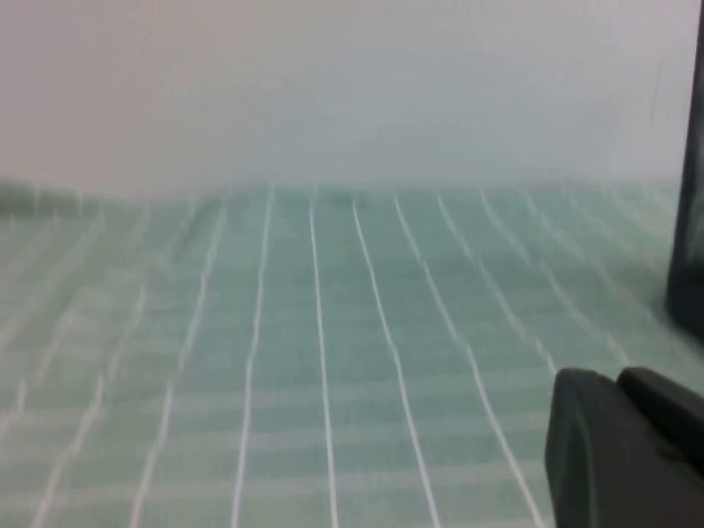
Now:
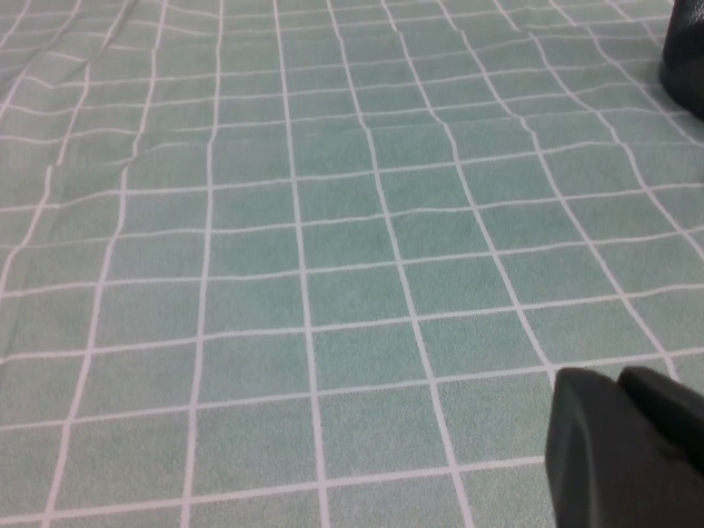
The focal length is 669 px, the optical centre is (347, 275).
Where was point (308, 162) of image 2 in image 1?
[339, 376]
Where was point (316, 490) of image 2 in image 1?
out of view
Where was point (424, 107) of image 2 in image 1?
[446, 328]
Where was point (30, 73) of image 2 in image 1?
[92, 293]
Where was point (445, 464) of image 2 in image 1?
out of view
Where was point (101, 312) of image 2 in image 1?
[138, 524]
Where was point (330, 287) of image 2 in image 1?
[359, 502]
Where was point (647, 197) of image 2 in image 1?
hidden
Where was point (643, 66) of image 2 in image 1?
[649, 294]
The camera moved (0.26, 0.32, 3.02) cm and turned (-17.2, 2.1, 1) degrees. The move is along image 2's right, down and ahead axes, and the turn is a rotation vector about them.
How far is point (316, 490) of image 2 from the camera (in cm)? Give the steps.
Match in image 1: out of view, so can't triangulate
Estimated depth ≈ 24.2 cm
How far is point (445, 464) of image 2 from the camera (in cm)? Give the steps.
Match in image 1: out of view, so can't triangulate
Estimated depth ≈ 24.8 cm
